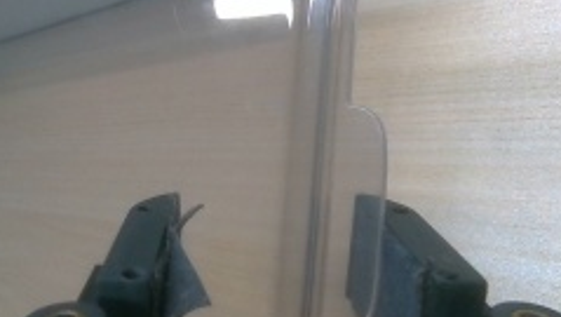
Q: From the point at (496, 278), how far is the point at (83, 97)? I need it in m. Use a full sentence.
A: The direct distance between the point at (496, 278) and the point at (83, 97) works out to 0.173 meters.
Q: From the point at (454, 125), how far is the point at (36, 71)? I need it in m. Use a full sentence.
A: The direct distance between the point at (454, 125) and the point at (36, 71) works out to 0.197 meters.
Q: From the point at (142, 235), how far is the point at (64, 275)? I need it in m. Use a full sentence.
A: The direct distance between the point at (142, 235) and the point at (64, 275) works out to 0.111 meters.
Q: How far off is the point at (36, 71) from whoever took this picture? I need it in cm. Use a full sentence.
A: Along the camera's viewing axis, the point at (36, 71) is 24.3 centimeters out.
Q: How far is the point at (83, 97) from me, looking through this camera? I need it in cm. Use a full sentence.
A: The camera sees the point at (83, 97) at a depth of 21.5 centimeters.
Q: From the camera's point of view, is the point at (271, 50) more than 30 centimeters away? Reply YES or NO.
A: NO
